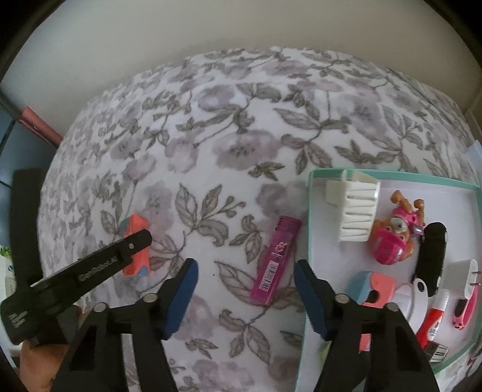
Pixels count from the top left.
Input: Judging by the image, how wide do you think the pink lighter seen at (276, 259) is, in cm?
Output: 2.1
Input: Distance of the pink lighter seen at (276, 259) from the lens, in cm?
Output: 15.1
